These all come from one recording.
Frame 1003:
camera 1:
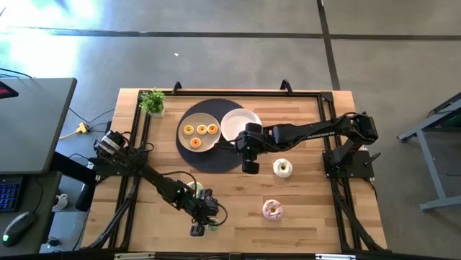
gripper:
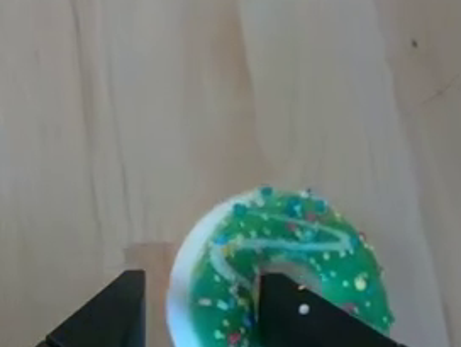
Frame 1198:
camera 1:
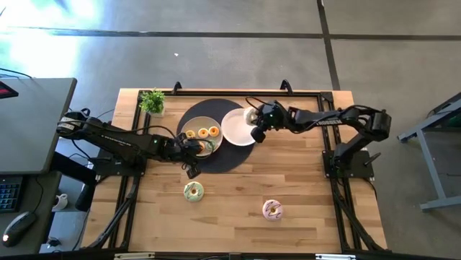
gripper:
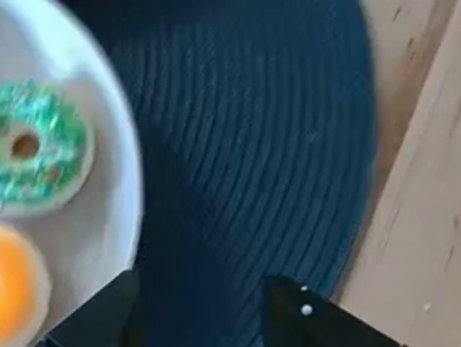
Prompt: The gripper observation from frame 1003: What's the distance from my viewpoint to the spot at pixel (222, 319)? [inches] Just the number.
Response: 4.1

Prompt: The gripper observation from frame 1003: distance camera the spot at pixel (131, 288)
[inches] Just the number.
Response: 3.7

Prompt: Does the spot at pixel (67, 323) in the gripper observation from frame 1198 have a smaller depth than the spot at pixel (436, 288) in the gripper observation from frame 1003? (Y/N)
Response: Y

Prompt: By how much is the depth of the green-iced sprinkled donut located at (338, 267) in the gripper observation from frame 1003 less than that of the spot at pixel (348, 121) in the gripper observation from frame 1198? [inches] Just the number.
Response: 4.8

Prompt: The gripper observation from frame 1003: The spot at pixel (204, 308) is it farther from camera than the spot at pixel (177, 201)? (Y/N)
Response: N

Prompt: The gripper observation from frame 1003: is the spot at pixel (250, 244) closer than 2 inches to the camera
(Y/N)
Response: N

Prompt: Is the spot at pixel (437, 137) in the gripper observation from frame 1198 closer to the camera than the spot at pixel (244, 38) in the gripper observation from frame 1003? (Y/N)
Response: N

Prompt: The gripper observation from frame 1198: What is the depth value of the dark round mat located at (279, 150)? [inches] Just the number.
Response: 9.0

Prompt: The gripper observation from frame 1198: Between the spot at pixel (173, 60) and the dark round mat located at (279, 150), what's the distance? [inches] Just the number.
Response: 2.3

